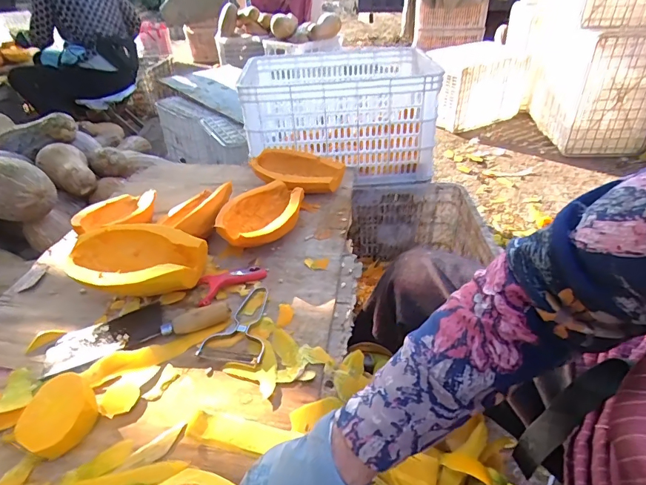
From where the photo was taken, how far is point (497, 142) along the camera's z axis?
6.488 feet

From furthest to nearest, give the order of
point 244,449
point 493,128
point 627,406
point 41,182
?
point 493,128, point 41,182, point 244,449, point 627,406

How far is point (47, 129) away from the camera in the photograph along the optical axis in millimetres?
1362

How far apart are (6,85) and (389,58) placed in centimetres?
180.5

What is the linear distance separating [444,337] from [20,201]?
3.496 ft

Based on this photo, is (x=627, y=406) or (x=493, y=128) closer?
(x=627, y=406)

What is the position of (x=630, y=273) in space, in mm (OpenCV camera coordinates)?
(180, 18, 244)

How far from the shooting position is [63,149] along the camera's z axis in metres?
1.267

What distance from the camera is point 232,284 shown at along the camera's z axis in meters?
0.700

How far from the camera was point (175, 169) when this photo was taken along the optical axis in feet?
3.497

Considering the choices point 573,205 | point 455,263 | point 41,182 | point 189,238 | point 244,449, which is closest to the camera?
point 573,205

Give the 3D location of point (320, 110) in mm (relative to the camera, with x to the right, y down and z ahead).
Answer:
(-6, -328, 1035)

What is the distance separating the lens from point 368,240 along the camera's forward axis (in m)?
1.220

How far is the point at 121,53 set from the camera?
2.012 meters

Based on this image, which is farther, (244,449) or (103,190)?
(103,190)

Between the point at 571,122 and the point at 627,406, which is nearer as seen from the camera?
the point at 627,406

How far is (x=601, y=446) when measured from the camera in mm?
351

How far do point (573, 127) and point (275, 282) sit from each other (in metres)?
1.645

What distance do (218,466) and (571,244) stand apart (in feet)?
1.361

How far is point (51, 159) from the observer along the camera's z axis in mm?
1251

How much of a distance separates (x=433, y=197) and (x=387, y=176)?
0.458ft

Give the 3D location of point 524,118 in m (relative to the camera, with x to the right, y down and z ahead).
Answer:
(1.064, -0.656, 2.205)

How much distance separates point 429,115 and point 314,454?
92.3 cm
